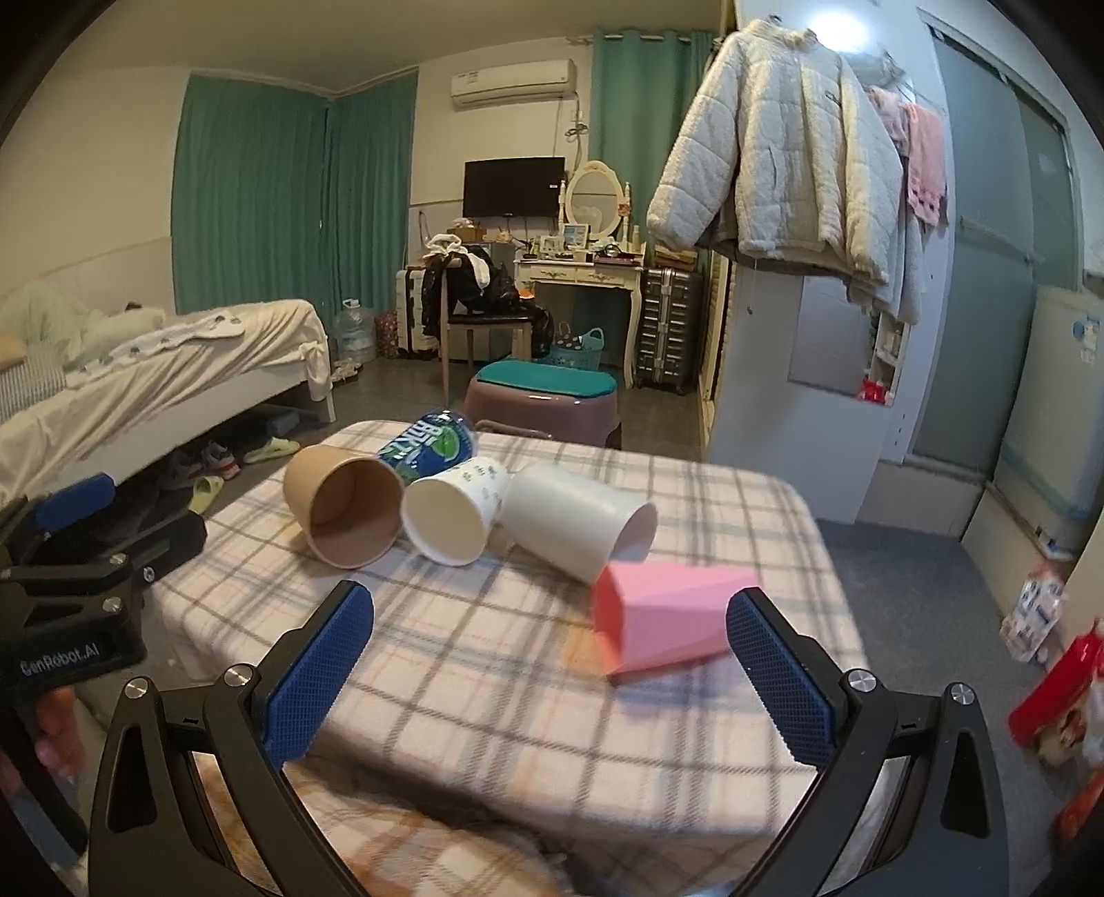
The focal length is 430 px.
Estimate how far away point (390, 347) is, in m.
2.910
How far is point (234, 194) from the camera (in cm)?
197.5
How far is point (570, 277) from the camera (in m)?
2.289
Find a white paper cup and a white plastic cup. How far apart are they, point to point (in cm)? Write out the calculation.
White paper cup: at (452, 508), depth ≈ 30.2 cm
White plastic cup: at (576, 517), depth ≈ 28.5 cm
Offset across the image ≈ 8.9 cm
Depth offset = 30.2 - 28.5 = 1.7 cm
Straight-line distance = √(offset across the image² + depth offset²) = √(8.9² + 1.7²) = 9.1 cm
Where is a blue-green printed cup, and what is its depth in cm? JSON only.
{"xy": [428, 444], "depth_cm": 36.4}
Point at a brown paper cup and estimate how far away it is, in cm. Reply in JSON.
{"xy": [345, 510], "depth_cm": 36.2}
